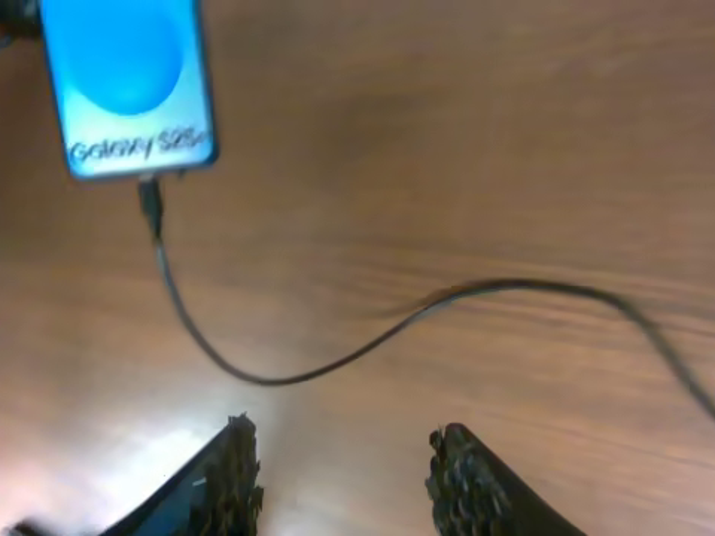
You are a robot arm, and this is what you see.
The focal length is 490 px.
By my estimate, the phone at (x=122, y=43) is 221 millimetres from the camera.
To aim the arm at the phone, jog it 106 millimetres left and 73 millimetres up.
